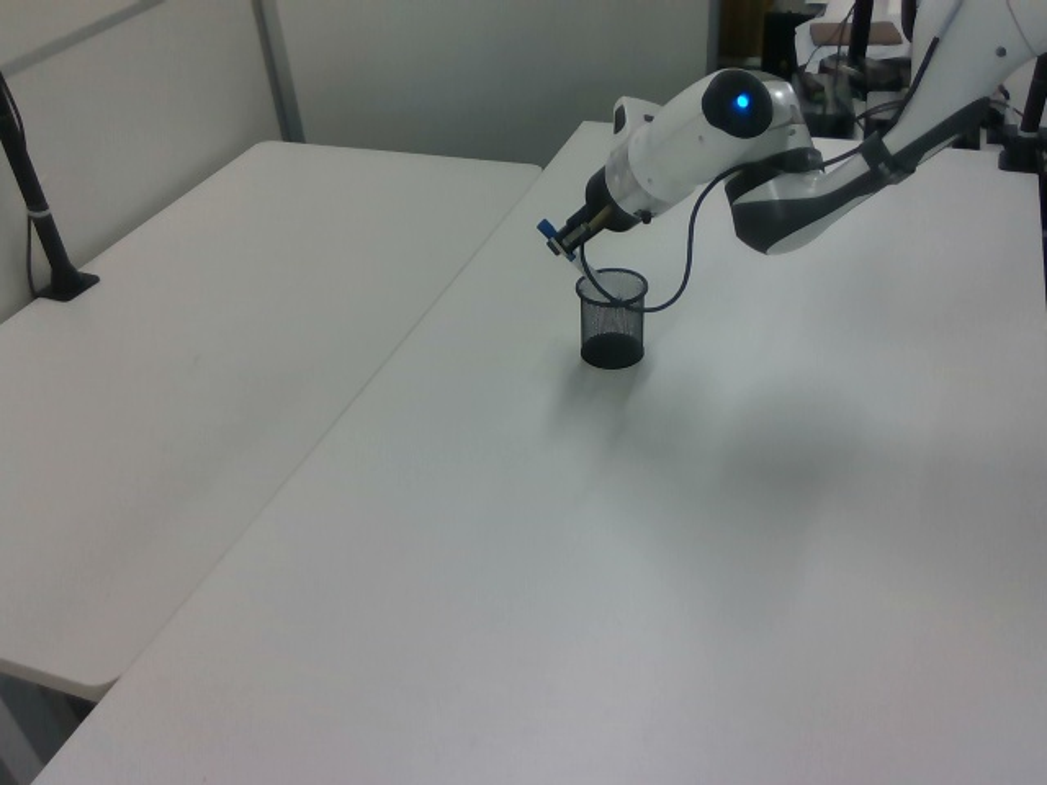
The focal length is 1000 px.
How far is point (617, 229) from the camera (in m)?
1.110
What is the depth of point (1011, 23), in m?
0.841
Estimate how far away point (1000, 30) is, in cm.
84.7
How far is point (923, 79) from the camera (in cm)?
89.2
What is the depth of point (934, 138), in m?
0.907
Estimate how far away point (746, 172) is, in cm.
99.8
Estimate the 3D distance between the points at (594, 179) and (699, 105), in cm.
19.3
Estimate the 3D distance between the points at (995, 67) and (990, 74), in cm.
0.6
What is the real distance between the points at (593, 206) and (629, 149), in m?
0.094
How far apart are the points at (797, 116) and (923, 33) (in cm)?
14.6
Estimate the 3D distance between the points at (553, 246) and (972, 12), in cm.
52.0
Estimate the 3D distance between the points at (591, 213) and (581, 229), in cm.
2.7
